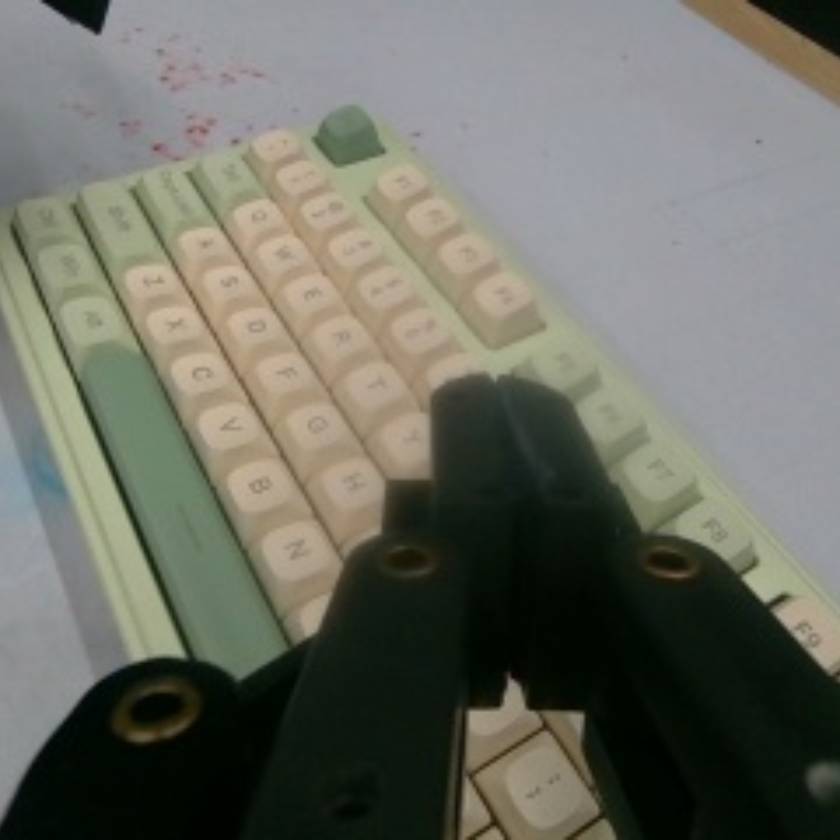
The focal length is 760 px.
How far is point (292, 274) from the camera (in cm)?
22.1
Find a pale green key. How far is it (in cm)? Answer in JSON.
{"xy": [229, 628], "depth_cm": 15.5}
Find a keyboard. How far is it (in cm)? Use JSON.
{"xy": [250, 292], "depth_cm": 21.4}
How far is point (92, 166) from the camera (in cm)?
28.9
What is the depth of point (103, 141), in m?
0.299
